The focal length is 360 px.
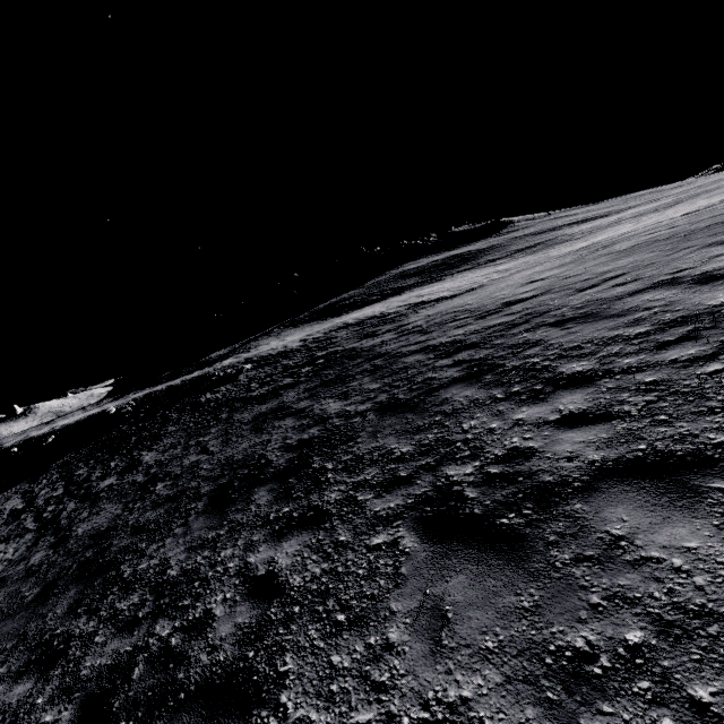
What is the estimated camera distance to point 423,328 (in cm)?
1445

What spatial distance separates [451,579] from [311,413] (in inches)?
300

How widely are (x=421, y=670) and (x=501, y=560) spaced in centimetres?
101

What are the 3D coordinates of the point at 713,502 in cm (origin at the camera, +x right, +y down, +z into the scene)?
(251, 101, 258)

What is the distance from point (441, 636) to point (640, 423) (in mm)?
2847

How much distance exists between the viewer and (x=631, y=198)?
213 feet

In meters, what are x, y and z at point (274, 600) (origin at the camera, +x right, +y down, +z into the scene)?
(-0.96, 2.60, 3.95)

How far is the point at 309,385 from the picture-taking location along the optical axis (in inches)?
557

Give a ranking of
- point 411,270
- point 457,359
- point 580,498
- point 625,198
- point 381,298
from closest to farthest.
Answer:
point 580,498
point 457,359
point 381,298
point 411,270
point 625,198

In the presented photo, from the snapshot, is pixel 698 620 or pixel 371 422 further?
pixel 371 422

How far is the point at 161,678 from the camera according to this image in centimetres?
371

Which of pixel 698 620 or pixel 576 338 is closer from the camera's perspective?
pixel 698 620

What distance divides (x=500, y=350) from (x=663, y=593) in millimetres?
5980

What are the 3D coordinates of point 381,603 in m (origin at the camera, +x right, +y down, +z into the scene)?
(0.17, 2.13, 3.20)

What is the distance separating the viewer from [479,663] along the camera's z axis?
2373 millimetres

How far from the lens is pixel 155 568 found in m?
6.17

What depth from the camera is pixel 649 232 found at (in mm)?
14492

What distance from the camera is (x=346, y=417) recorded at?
27.8ft

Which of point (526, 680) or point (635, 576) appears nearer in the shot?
point (526, 680)

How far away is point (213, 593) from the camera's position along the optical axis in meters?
4.65

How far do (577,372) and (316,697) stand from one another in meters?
4.99

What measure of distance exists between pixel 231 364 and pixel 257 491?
24628 mm

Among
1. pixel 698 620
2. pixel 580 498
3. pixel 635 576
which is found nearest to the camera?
pixel 698 620
